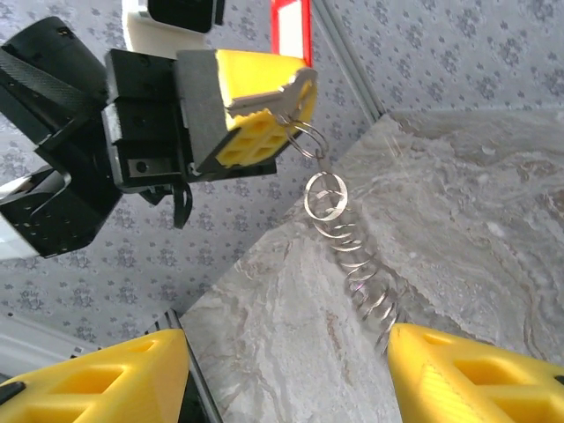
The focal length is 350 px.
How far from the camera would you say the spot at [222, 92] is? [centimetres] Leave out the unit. 14.8
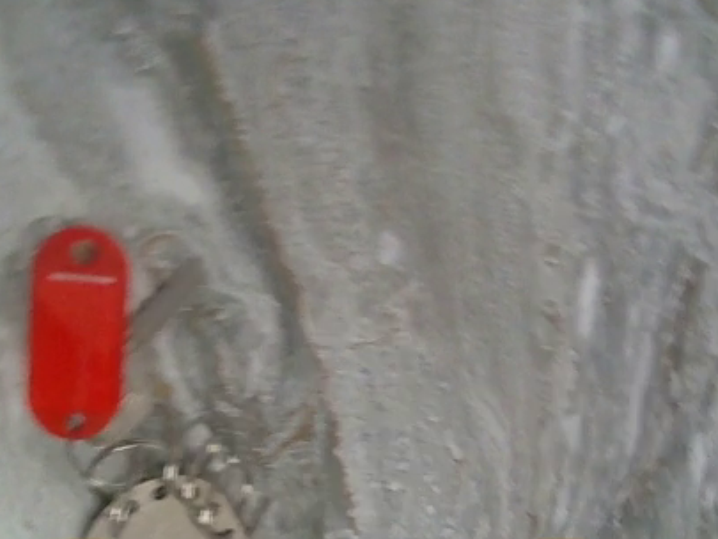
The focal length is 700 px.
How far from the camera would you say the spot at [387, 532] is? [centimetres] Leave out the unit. 23.9
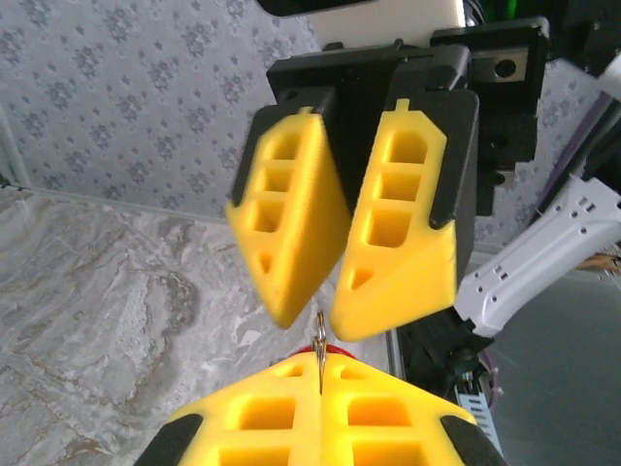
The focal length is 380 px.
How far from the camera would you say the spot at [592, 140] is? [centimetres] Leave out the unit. 61.8
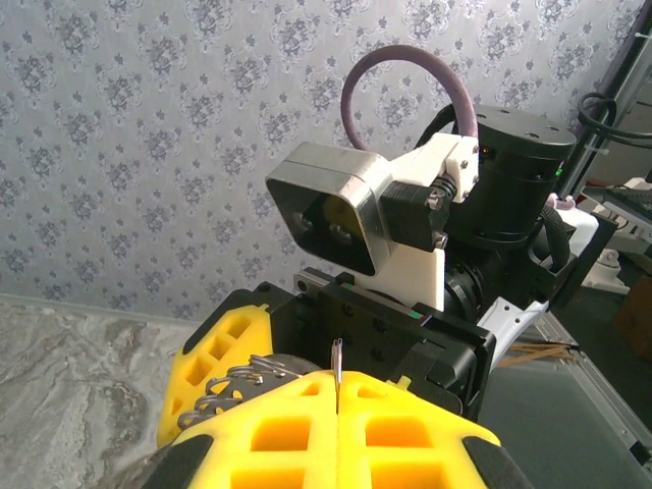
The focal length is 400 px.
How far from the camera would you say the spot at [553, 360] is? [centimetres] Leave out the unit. 87.7
